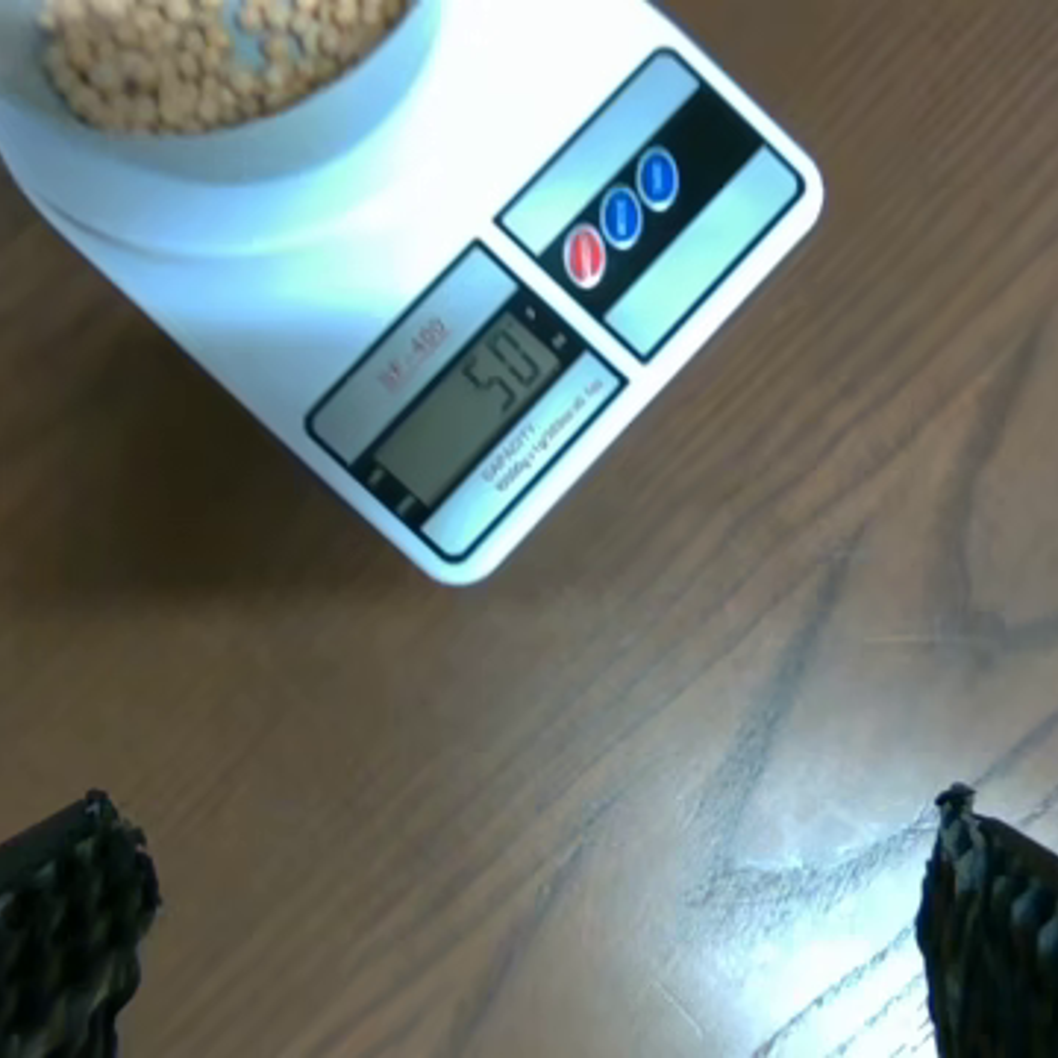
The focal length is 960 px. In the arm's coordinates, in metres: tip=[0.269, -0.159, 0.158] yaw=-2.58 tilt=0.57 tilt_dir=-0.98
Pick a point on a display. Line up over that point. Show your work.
Display: pixel (506, 368)
Where the gripper would land: (548, 725)
Offset right in the picture ≈ -0.012 m
Offset up in the picture ≈ 0.094 m
Picture right, in the arm's axes = (cos(yaw), sin(yaw)) = (cos(-2.58), sin(-2.58)) = (-0.846, -0.533)
Picture up, in the arm's axes = (-sin(yaw), cos(yaw)) = (0.533, -0.846)
Move = offset right * picture right + offset up * picture up = -0.012 * (-0.846, -0.533) + 0.094 * (0.533, -0.846) = (0.060, -0.073) m
Target = tip + move = (0.269, -0.159) + (0.060, -0.073) = (0.329, -0.232) m
Distance to move = sqrt(0.060^2 + (-0.073)^2) = 0.094 m
Lined up before the move (within 0.02 m)? 0.094 >= 0.02, so no
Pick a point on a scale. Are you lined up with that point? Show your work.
Scale: pixel (448, 292)
Where the gripper would land: (548, 725)
Offset right in the picture ≈ -0.027 m
Offset up in the picture ≈ 0.113 m
Picture right, in the arm's axes = (cos(yaw), sin(yaw)) = (cos(-2.58), sin(-2.58)) = (-0.846, -0.533)
Picture up, in the arm's axes = (-sin(yaw), cos(yaw)) = (0.533, -0.846)
Move = offset right * picture right + offset up * picture up = -0.027 * (-0.846, -0.533) + 0.113 * (0.533, -0.846) = (0.083, -0.081) m
Target = tip + move = (0.269, -0.159) + (0.083, -0.081) = (0.352, -0.240) m
Distance to move = sqrt(0.083^2 + (-0.081)^2) = 0.116 m
Lined up (within 0.02 m)? 0.116 >= 0.02, so no
